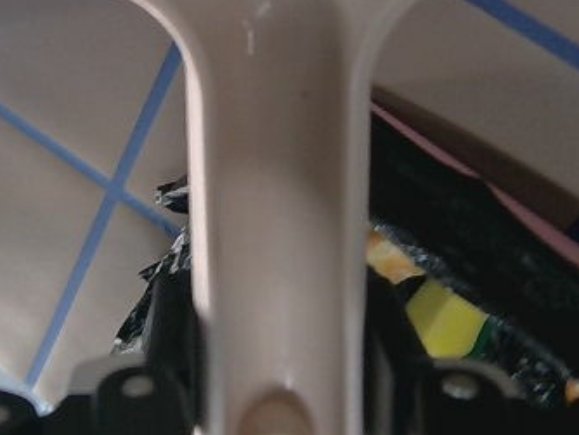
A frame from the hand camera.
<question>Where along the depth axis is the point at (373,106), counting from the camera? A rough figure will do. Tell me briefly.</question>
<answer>I'd estimate 42 centimetres.</answer>
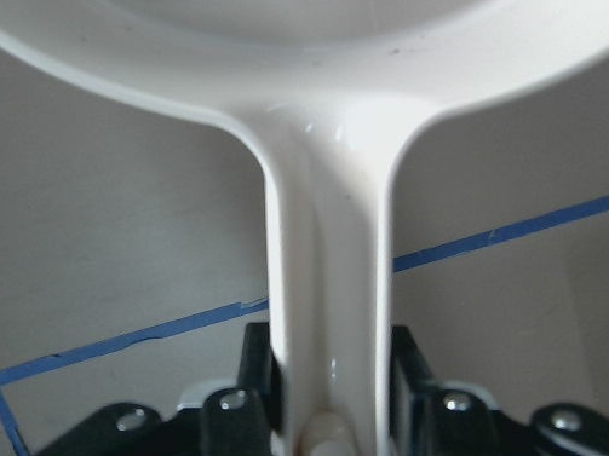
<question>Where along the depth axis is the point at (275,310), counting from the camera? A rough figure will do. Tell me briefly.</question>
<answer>I'd estimate 14 centimetres.</answer>
